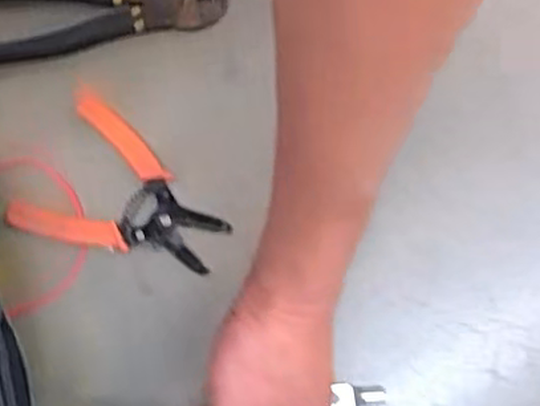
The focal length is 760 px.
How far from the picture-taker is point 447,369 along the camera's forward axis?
0.547 metres

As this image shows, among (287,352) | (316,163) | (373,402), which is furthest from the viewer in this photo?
(373,402)

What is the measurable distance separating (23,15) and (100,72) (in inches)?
3.02

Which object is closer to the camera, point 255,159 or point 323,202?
point 323,202

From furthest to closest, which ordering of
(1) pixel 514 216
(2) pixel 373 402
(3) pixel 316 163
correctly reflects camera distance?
(1) pixel 514 216 → (2) pixel 373 402 → (3) pixel 316 163

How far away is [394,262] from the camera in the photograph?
0.567 metres

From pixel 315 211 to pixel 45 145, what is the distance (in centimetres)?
29.0

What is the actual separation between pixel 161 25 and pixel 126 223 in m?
0.157

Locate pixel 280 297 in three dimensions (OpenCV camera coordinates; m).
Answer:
(0.005, 0.045, 0.362)

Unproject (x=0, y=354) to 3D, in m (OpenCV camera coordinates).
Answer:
(-0.161, 0.091, 0.444)

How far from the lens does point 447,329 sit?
556mm

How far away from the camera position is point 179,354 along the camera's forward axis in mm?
527

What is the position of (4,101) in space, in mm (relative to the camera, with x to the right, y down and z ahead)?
(-198, -76, 559)

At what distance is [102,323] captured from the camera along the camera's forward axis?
0.531 m

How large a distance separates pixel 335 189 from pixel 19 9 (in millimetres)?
366

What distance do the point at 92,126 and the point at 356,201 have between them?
0.966ft

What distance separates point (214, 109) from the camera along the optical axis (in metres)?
0.579

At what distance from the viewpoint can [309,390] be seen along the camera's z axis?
14.78 inches

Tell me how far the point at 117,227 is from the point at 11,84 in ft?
0.456

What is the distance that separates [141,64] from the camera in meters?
0.583

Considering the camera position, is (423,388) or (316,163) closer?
(316,163)

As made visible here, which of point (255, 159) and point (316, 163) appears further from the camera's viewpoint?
point (255, 159)

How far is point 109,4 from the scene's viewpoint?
58.6cm
